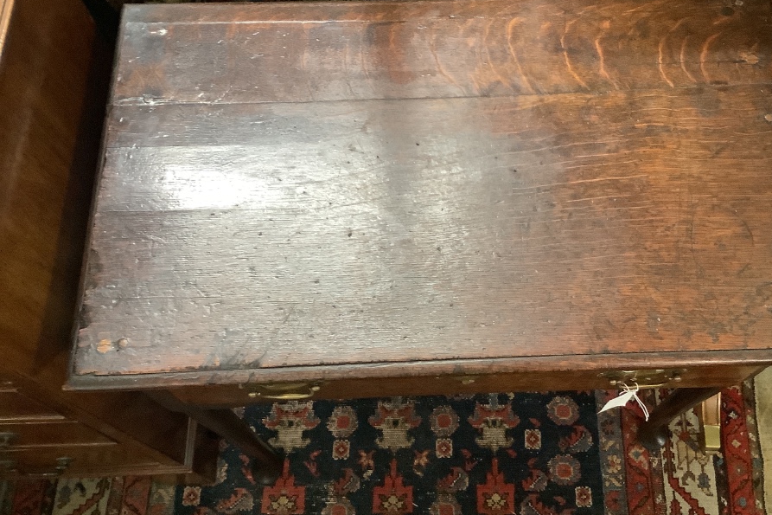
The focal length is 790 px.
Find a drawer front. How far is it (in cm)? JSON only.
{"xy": [458, 383], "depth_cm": 91.5}
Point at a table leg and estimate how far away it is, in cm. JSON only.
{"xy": [232, 434], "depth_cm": 109.1}
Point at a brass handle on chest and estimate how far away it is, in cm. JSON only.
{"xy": [643, 377], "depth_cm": 88.7}
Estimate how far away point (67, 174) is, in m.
0.942
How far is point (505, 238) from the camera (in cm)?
86.4
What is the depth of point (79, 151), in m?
0.969
